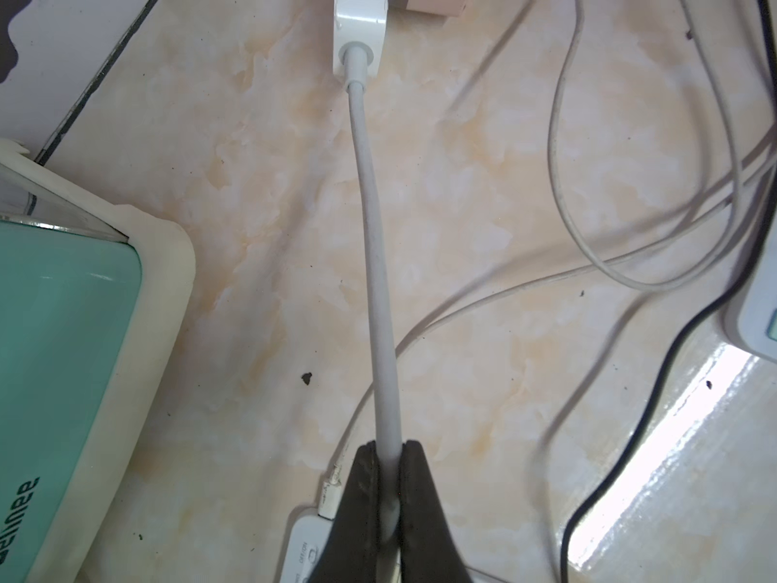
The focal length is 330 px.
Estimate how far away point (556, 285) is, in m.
0.17
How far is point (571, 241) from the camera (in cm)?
17.3
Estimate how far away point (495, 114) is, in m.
0.18
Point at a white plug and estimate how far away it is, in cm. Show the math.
Pixel: (359, 27)
Edges: (333, 39), (383, 40)
Size in the image = sqrt((383 - 333)**2 + (40 - 39)**2) = 50 px
Physical size ~ 2.4 cm
Distance = focal length * physical size / size in the image = 330 * 2.4 / 50 = 15.8 cm
